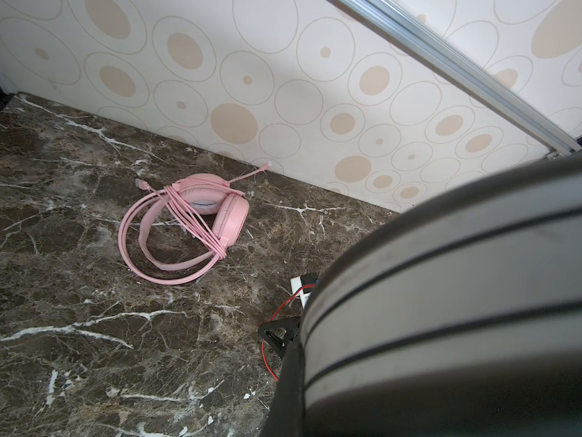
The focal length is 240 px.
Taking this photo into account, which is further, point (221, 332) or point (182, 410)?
point (221, 332)

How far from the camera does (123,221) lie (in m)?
0.450

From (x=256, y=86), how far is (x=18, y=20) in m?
0.374

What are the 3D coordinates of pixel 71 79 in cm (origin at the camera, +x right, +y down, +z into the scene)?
(-41.8, -24.9, 50.3)

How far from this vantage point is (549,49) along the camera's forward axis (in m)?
0.400

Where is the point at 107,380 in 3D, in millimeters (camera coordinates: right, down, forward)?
(-271, 225, 386)

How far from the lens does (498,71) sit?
1.428 feet

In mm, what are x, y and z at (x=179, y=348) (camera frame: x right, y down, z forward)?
(-189, 208, 435)

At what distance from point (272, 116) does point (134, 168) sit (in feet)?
1.012

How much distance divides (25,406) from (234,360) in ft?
0.883

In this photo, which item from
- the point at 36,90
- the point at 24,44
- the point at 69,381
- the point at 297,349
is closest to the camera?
the point at 297,349

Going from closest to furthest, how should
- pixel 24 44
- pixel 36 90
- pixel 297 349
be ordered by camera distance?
pixel 297 349, pixel 24 44, pixel 36 90

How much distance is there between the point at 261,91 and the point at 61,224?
1.377 feet

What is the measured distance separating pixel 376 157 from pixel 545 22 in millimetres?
363

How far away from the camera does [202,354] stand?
444 millimetres

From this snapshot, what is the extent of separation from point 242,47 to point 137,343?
19.64 inches

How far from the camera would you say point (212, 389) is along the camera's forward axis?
0.428 m

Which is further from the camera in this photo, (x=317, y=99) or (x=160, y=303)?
(x=317, y=99)

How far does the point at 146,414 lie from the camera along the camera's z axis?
0.385 m

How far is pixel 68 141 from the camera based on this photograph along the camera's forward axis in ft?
1.676

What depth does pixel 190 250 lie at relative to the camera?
510 millimetres

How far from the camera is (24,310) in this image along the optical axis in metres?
0.386

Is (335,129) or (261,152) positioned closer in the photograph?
(335,129)
